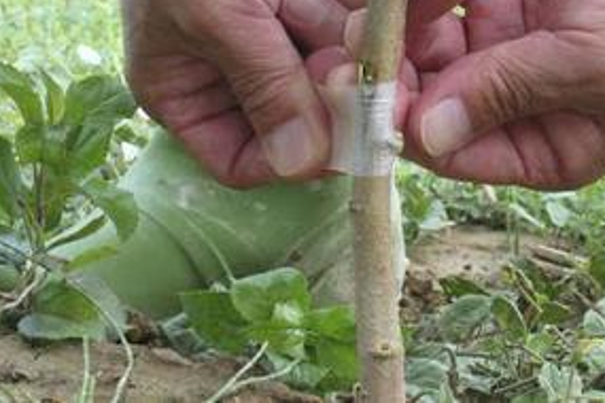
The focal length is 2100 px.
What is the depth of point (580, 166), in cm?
87.7
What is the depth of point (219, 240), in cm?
102.0
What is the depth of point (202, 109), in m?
0.918
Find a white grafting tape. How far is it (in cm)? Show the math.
Position in the image: (361, 128)
Endpoints: (357, 85), (368, 174)
Size in pixels = √((368 - 357)² + (174 - 85)²) = 90 px
Real size ≈ 3.0 cm
Depth = focal length × real size / size in pixels = 2100 × 3.0 / 90 = 70.0 cm
